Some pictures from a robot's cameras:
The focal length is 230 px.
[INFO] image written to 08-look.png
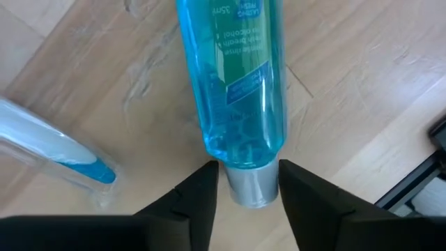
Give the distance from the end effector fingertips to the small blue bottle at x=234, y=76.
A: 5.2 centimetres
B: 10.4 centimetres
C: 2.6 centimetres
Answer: A: 5.2 centimetres
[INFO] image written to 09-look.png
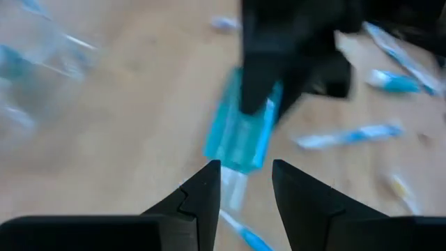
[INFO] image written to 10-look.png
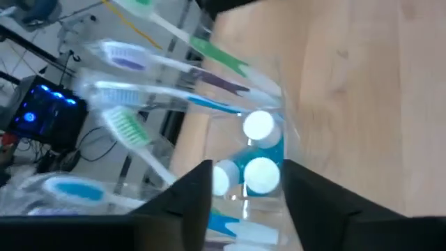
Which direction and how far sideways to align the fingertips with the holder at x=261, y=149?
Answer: Right: 1.7 centimetres
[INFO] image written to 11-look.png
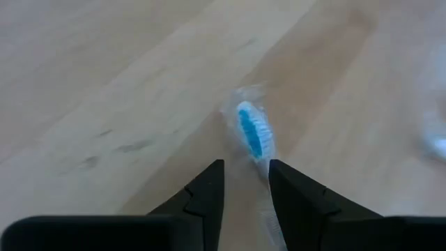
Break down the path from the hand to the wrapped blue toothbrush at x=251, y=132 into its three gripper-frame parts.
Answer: Right: 0.4 centimetres / up: 1.3 centimetres / forward: 1.4 centimetres
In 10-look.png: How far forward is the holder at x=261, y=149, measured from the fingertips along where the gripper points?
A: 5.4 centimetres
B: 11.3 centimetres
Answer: A: 5.4 centimetres
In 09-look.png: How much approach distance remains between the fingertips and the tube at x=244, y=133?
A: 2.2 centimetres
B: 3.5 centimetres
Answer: A: 2.2 centimetres
